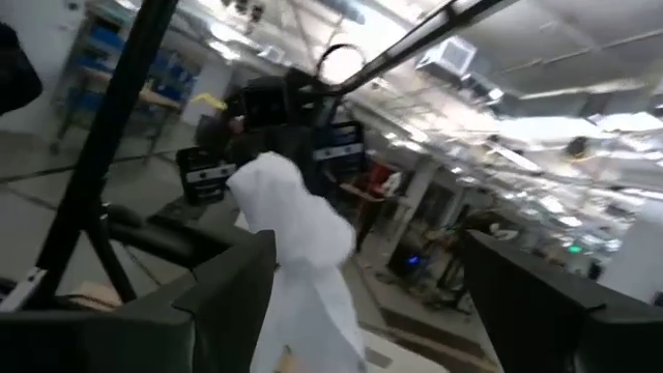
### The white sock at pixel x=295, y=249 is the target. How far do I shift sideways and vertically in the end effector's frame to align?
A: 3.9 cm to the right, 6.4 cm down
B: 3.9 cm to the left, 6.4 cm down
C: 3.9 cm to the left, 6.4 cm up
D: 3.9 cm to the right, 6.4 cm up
B

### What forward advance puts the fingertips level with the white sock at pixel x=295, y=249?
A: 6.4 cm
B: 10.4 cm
B

